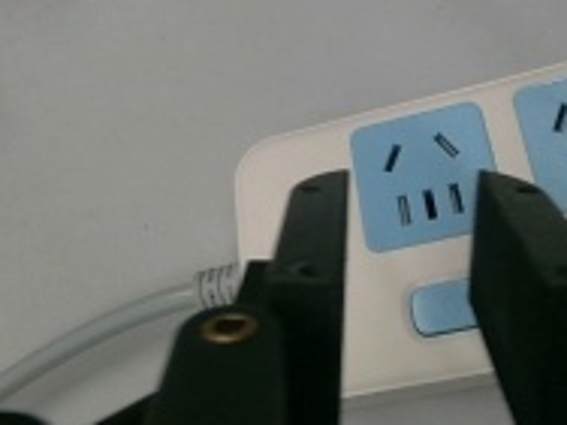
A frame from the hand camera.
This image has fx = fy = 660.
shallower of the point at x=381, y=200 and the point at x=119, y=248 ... point at x=381, y=200
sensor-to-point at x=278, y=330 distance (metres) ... 0.071
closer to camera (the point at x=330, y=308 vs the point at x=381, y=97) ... point at x=330, y=308
